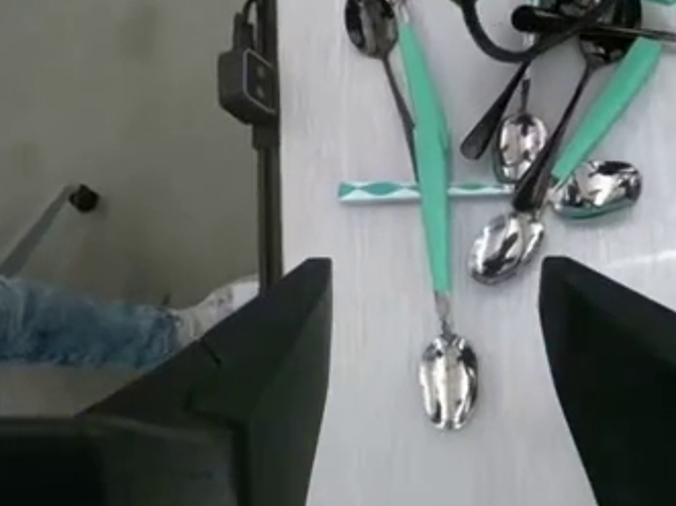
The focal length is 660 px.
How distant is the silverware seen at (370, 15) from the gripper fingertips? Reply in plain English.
My estimate: 0.418 meters.
